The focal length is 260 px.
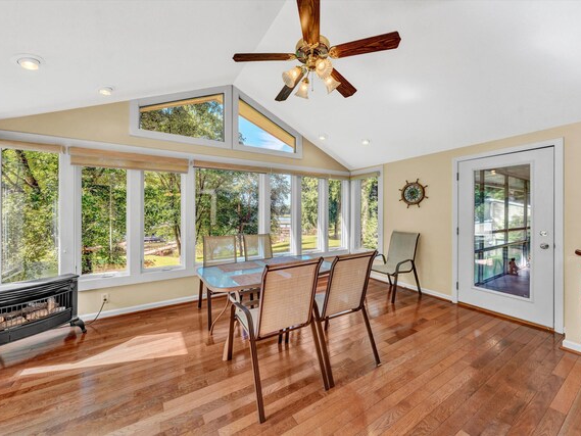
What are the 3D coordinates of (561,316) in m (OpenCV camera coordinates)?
(2.77, 1.01, 2.74)

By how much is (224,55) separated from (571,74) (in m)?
3.11

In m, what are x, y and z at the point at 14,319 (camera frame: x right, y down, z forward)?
(-2.41, 0.88, 2.18)

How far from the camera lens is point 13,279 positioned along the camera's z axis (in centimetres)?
261

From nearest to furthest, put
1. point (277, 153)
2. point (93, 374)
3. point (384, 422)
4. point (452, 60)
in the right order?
point (384, 422)
point (93, 374)
point (452, 60)
point (277, 153)

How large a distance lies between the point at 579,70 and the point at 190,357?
407 centimetres

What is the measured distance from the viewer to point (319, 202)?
16.2 feet

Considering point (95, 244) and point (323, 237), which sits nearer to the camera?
point (95, 244)

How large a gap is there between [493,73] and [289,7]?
1.96 meters

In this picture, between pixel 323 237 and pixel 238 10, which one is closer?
pixel 238 10

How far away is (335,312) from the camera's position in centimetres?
207

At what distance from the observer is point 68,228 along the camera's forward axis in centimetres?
282

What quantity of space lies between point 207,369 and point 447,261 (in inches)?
135

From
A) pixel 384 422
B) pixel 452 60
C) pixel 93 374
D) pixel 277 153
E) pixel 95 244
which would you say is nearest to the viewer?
pixel 384 422

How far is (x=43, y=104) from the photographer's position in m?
2.49

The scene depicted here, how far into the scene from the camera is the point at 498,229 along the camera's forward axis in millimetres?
3304

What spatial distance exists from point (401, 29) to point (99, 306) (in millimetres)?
4233

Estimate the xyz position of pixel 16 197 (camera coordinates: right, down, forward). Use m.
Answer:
(-2.86, -0.21, 2.61)

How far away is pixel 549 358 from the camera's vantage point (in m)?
2.29

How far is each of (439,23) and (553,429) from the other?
2885 millimetres

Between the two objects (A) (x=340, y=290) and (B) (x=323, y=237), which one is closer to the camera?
(A) (x=340, y=290)

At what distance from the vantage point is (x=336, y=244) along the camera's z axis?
5.20 meters

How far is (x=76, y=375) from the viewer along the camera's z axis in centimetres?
196
